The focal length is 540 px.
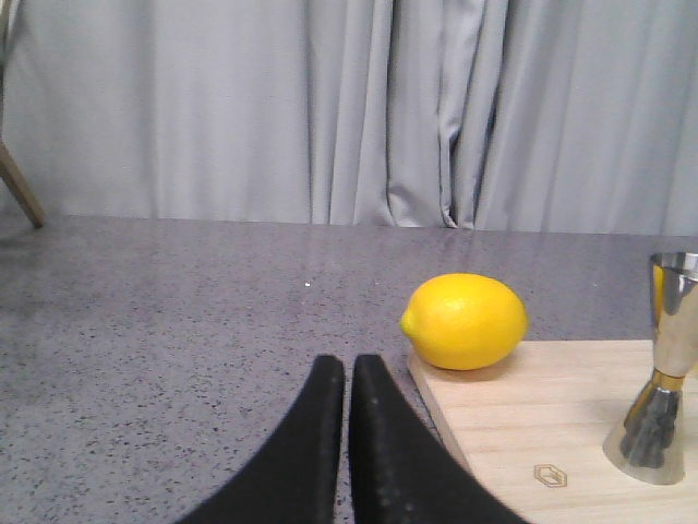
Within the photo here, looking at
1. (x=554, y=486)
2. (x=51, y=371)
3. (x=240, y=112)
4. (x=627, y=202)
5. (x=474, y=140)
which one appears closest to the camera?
(x=554, y=486)

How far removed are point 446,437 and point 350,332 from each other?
0.149 m

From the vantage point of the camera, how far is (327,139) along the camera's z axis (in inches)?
27.72

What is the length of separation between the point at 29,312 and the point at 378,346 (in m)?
0.284

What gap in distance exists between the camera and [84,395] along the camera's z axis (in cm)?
34.7

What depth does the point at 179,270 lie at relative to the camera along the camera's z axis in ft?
1.790

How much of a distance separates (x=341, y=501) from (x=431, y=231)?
0.492 metres

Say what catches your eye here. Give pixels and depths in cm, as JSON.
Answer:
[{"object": "grey counter", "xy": [165, 326], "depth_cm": 43.6}]

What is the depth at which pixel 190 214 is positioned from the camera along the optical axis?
708mm

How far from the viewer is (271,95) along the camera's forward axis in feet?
2.168

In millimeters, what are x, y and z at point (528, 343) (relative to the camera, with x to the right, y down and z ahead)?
(140, 81, 423)

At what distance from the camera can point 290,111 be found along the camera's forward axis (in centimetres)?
67.4

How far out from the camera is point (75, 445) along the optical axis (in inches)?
11.96

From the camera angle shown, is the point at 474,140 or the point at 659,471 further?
the point at 474,140

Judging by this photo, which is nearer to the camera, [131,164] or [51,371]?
[51,371]

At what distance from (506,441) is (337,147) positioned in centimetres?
46.3

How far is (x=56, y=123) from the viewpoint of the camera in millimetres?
632

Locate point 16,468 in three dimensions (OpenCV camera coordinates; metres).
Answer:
(-0.175, 0.120, 0.285)
